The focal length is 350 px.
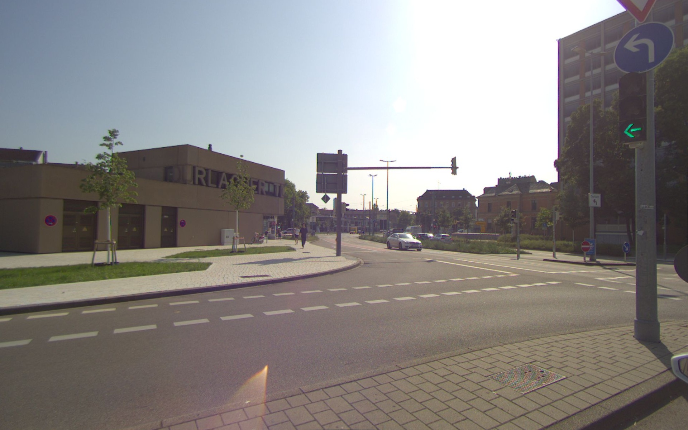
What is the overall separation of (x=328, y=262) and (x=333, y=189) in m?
7.97

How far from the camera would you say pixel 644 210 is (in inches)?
1350

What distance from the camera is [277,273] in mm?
11156

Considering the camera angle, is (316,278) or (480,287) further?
(316,278)

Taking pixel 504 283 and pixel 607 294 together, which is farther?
pixel 504 283

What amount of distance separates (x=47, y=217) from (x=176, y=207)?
807 cm

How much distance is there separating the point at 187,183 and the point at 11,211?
10041mm

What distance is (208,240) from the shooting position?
28.9 metres

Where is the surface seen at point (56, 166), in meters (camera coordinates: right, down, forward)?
(-15.70, -2.63, 19.07)

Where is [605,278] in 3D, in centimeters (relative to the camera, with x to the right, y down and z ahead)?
(811, 184, 1107)

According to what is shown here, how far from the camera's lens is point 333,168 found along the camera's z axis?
71.3 ft

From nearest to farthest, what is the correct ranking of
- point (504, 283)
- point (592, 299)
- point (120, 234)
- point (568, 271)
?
point (592, 299) < point (504, 283) < point (568, 271) < point (120, 234)

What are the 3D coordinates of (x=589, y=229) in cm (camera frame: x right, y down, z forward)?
(3628, 168, 5272)

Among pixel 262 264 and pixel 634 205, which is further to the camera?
pixel 634 205

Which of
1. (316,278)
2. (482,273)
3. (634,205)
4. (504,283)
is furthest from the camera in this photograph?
(634,205)

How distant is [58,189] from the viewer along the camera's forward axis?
62.9ft

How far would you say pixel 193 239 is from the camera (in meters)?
27.4

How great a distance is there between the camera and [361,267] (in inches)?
541

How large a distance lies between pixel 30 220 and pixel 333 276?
1815cm

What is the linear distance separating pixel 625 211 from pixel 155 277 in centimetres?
4571

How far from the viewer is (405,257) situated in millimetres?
18568

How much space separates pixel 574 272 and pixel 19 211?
87.7 feet

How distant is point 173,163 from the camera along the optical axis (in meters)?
27.2
